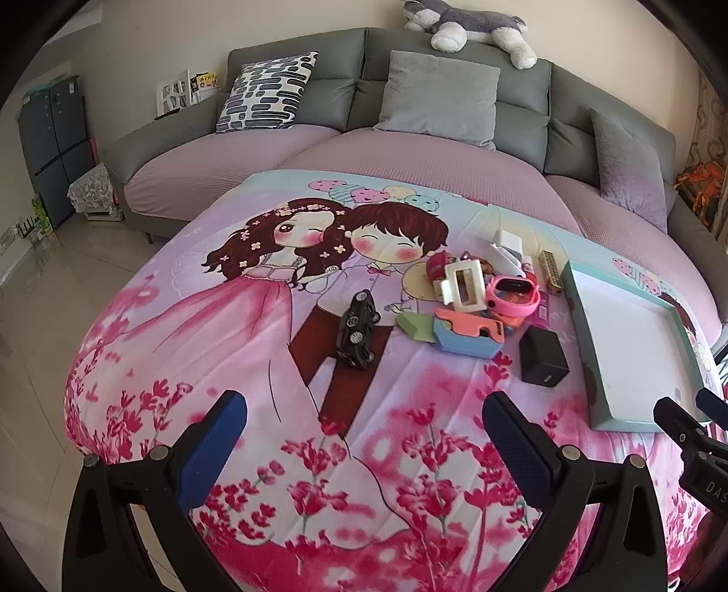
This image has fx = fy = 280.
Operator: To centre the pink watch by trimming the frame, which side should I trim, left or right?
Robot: Left
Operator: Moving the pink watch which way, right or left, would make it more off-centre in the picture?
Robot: Right
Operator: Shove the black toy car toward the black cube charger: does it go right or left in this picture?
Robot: Right
